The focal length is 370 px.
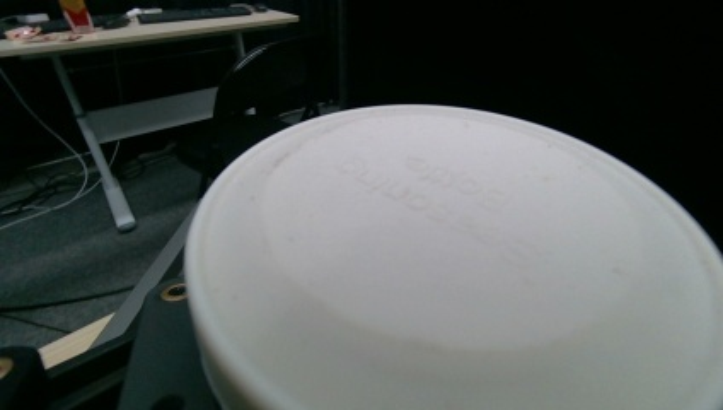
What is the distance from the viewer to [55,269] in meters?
1.596

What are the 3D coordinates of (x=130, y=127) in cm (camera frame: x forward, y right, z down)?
(205.5, -129.3, -43.6)

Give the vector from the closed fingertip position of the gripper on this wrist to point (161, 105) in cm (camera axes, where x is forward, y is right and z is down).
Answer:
(196.3, -114.2, -57.3)

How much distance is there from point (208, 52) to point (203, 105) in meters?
0.307

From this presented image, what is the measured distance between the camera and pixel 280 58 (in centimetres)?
109.1

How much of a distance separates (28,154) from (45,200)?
28.7cm

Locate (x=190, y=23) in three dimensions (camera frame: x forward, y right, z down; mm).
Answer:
(1709, -798, -847)

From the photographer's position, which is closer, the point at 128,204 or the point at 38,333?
the point at 38,333

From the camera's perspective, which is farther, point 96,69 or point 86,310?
point 96,69

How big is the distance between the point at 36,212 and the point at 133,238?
66.4 cm

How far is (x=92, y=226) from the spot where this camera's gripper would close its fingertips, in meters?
2.220

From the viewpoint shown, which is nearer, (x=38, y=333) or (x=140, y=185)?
(x=38, y=333)

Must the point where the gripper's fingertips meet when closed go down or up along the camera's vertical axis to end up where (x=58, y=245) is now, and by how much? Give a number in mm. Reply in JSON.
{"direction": "down", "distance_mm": 180}

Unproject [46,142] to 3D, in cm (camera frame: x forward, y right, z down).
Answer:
(209.9, -180.1, -35.8)

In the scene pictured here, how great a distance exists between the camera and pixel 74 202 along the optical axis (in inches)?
80.51

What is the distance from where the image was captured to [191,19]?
176.5 centimetres

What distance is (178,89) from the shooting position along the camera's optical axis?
2.178 metres

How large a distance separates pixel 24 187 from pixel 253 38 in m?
1.551

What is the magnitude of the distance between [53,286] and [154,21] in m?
1.239

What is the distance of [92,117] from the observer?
6.492 ft

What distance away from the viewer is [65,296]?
1.467 metres

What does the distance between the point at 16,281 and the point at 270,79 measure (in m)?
1.411

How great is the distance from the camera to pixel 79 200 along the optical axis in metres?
2.056

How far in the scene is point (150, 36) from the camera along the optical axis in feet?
4.894
